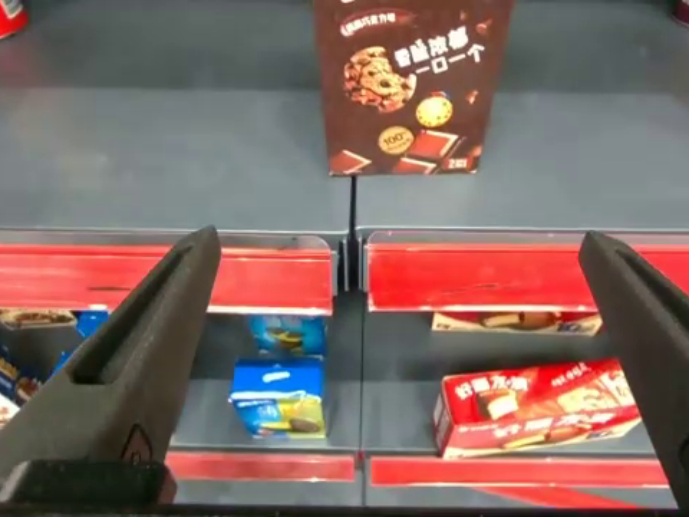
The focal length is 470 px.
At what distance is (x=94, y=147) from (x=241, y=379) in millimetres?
291

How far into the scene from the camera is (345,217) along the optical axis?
272mm

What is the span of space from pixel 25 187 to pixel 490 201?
28.4cm

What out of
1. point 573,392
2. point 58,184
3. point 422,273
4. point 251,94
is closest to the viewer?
point 422,273

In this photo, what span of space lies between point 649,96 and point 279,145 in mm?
269

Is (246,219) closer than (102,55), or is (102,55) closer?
(246,219)

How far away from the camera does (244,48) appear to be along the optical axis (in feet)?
1.280

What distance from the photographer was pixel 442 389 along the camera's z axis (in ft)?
1.736

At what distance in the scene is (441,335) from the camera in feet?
2.240

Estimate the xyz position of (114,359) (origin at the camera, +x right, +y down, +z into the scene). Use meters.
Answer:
(-0.041, 0.018, 0.085)

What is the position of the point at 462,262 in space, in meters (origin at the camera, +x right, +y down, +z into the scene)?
(0.066, 0.002, 0.257)

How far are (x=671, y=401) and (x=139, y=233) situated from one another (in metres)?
0.259

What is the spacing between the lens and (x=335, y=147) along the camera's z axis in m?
0.271

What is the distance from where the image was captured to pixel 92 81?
1.208 feet

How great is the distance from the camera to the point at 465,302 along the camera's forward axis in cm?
26.8

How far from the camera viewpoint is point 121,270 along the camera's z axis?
27.3 centimetres

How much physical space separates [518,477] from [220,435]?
385mm

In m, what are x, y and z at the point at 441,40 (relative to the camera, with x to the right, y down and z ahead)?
(0.046, -0.103, 0.220)

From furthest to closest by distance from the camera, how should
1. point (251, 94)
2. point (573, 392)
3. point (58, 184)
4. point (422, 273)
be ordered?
point (573, 392)
point (251, 94)
point (58, 184)
point (422, 273)

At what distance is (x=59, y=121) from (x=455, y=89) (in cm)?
27.5

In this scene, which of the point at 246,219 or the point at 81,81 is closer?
the point at 246,219

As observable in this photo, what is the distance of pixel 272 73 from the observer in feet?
1.197

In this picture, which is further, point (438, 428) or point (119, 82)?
point (438, 428)
